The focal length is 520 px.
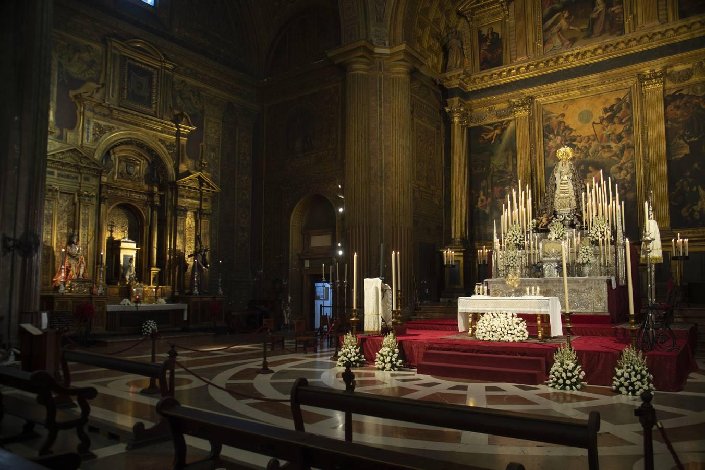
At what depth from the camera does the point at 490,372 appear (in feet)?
27.7

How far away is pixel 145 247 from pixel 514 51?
13.9 m

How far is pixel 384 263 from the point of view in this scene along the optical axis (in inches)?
587

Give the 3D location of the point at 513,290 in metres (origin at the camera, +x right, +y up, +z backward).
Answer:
(3.91, -1.35, -12.59)

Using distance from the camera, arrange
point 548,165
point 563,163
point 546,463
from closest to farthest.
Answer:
1. point 546,463
2. point 563,163
3. point 548,165

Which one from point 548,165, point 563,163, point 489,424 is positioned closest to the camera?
point 489,424

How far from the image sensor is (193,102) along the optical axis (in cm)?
1791

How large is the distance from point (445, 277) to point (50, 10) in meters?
13.1

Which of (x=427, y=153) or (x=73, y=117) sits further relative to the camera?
(x=427, y=153)

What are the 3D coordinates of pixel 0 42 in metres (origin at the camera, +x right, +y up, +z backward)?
(-6.10, 3.33, -9.02)

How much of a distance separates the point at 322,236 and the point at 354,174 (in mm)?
3348

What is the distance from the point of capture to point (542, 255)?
44.7ft

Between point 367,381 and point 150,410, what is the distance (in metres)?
3.37

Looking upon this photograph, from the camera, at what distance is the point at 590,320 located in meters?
11.6

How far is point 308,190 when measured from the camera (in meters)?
18.3

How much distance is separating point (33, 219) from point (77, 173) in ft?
20.9

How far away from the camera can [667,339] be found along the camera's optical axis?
8.48m

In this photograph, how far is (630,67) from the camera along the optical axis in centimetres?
1541

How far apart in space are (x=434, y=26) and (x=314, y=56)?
14.3ft

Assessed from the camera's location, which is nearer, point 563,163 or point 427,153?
point 563,163

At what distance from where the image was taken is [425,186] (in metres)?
17.6

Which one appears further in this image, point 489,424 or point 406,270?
point 406,270

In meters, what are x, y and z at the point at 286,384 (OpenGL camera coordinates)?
(-1.02, -2.30, -8.02)
